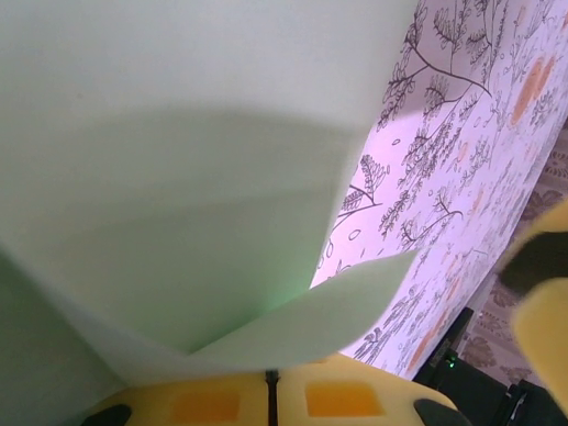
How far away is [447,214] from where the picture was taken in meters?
0.21

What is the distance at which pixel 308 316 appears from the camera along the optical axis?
0.319 ft

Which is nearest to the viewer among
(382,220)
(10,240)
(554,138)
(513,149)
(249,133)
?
(10,240)

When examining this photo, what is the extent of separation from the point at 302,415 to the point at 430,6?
0.09 meters

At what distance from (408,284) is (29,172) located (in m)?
0.19

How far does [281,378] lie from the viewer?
0.236ft

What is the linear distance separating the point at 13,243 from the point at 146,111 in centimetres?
2.0

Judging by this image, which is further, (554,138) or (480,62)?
(554,138)

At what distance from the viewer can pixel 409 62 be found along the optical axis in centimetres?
10.1

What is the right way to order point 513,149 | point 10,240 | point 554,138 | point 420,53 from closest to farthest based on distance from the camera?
point 10,240 < point 420,53 < point 513,149 < point 554,138

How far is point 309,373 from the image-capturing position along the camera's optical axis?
0.240 ft

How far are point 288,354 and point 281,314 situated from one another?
0.02m

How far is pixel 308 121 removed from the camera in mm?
77

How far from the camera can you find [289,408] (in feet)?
0.21

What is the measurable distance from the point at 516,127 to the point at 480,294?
0.36 m

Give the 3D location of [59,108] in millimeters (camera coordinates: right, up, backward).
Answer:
(-22, 10, -40)

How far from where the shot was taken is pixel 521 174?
388 millimetres

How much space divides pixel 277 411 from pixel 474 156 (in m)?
0.17

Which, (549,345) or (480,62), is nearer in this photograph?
(549,345)

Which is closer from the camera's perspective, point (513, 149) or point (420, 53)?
point (420, 53)

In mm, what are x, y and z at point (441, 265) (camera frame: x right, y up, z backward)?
(91, -30, -253)

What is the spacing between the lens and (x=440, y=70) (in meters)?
0.12

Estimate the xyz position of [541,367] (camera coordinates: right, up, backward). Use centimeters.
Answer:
(4.6, -2.7, -7.9)
